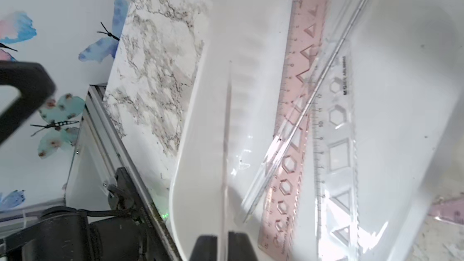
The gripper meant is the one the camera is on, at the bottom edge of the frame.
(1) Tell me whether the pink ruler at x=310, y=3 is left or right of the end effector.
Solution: right
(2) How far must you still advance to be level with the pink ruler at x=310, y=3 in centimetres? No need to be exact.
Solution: 17
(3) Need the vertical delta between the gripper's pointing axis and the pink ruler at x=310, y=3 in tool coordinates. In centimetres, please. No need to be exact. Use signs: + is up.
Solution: 5
